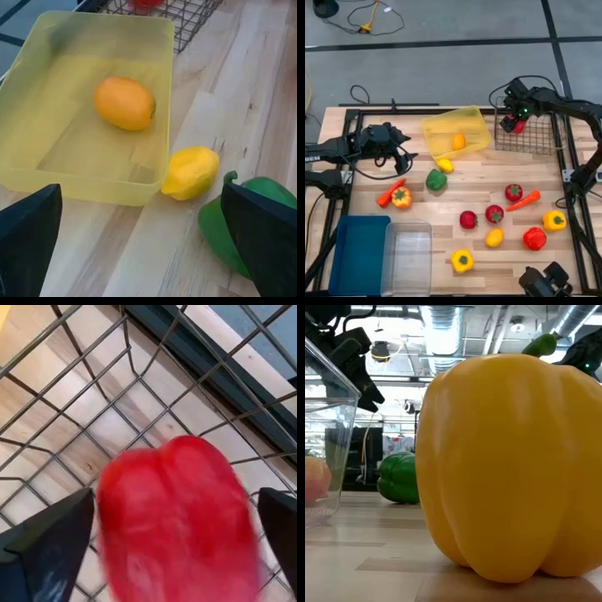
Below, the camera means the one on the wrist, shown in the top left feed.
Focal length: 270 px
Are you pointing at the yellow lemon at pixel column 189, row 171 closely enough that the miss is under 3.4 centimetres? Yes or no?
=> no
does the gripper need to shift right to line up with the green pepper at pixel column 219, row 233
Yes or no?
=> yes
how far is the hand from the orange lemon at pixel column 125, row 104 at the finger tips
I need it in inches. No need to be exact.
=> around 8 inches
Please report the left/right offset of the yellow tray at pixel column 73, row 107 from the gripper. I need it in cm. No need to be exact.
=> 7 centimetres to the left
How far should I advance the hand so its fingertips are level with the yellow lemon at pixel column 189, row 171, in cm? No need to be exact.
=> around 14 centimetres
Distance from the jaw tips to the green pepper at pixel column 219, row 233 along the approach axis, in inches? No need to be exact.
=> around 3 inches
